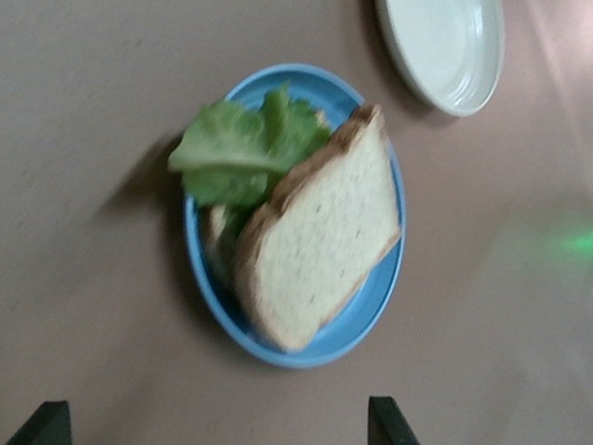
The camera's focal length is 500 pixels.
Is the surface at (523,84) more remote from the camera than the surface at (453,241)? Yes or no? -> Yes
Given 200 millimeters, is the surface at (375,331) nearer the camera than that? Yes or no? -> No
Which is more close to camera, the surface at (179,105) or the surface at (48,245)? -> The surface at (48,245)
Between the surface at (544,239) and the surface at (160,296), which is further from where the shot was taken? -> The surface at (544,239)
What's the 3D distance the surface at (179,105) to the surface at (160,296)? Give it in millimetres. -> 117 millimeters
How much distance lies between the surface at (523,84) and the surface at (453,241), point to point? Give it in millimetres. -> 269 millimeters
